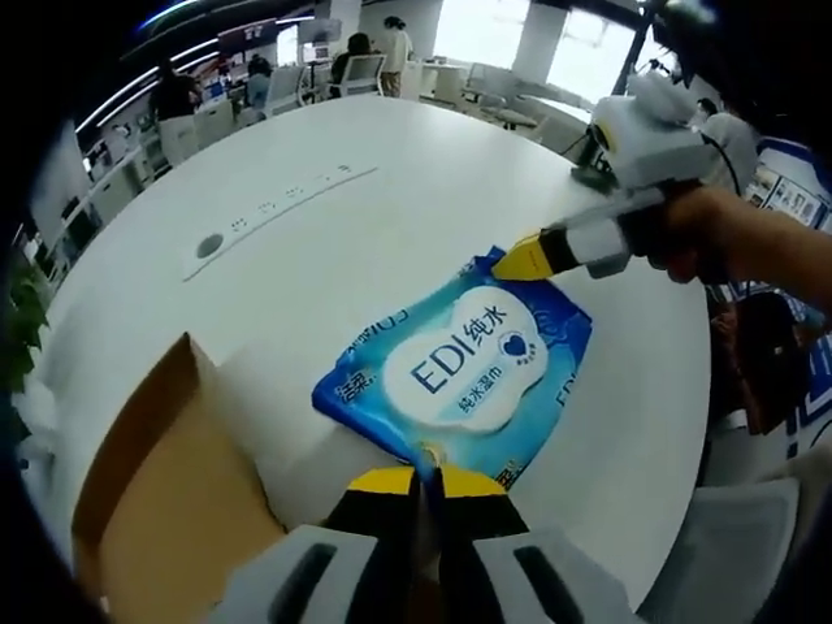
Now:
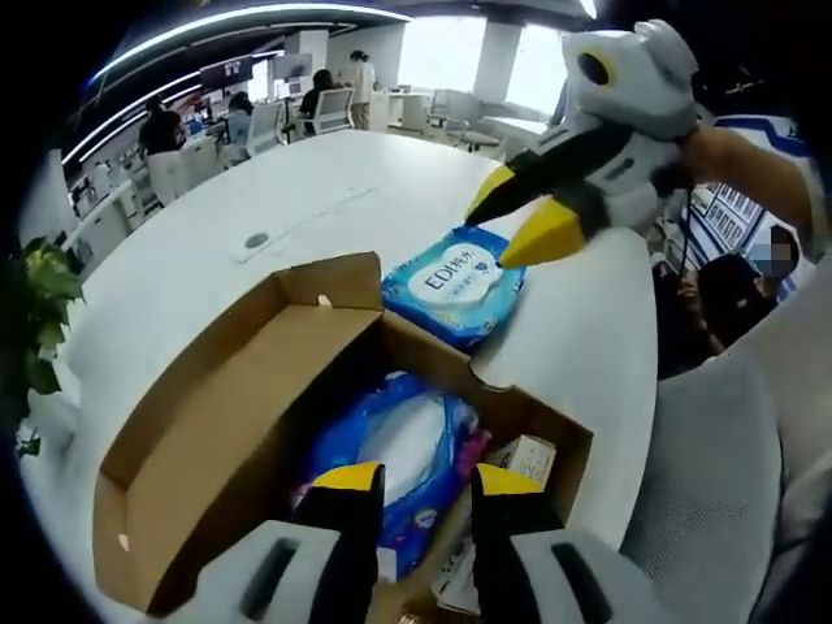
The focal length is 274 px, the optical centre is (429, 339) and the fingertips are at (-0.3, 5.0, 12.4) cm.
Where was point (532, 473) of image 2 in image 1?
out of view
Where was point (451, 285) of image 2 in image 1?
[459, 385]
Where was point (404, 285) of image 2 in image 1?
[377, 369]
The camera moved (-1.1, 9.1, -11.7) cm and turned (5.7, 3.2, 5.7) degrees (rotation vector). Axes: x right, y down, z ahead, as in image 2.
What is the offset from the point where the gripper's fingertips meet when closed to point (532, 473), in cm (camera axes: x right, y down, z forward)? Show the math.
In image 1: out of view, so can't triangulate
Depth ≈ 14.3 cm
Right of the camera ≈ 6.2 cm
Down from the camera ≈ 8.1 cm
Offset = (right, down, depth) - fingertips = (6.2, 8.1, 14.3) - (-0.3, 5.0, 12.4) = (6.5, 3.1, 1.9) cm
Would closing now pinch that exact spot? no
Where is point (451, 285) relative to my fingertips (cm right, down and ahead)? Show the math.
In image 1: (459, 385)
Lens distortion: small
Without the rotation = (459, 385) rotated by (-5.7, -3.2, -5.7) degrees = (450, 411)
Disparity in y = 411 - 285 = 126 px
Pixels from centre = 411 - 339 = 72 px
Depth = (focal length * move down - pixels from centre * move ahead) / disparity = (274 * 9.1 - 72 * (-11.7)) / 126 = (2493.4 - (-842.4)) / 126 = 3335.8 / 126 = 26.5 cm
Right of the camera = (x - centre x) * depth / focal length = (451 - 429) * 26.5 / 274 = 2.1 cm
Down from the camera = (y - centre y) * depth / focal length = (285 - 339) * 26.5 / 274 = -5.2 cm
Offset = (right, down, depth) - fingertips = (2.1, -5.2, 26.5) - (-0.3, 5.0, 12.4) = (2.4, -10.2, 14.1) cm
Would closing now pinch that exact spot? no
